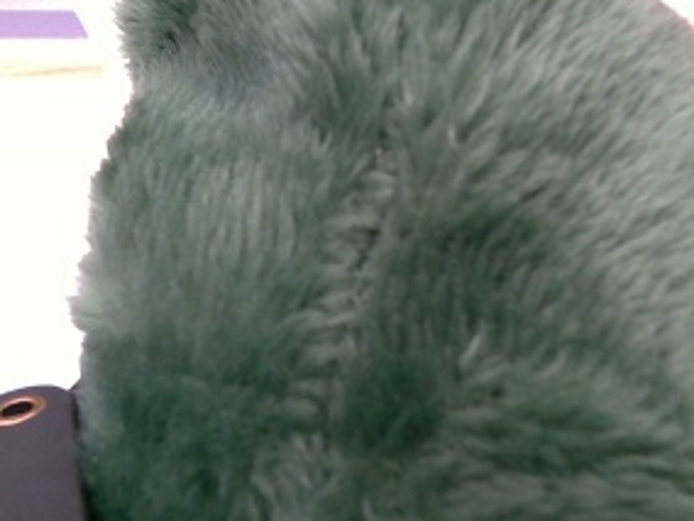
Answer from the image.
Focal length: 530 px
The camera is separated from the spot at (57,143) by 29.5 centimetres.
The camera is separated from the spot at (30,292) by 24.4 centimetres.
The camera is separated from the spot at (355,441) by 5.5 centimetres.
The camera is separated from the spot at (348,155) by 5.9 centimetres.
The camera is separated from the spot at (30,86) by 32.4 centimetres.
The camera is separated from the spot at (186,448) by 6.2 centimetres.
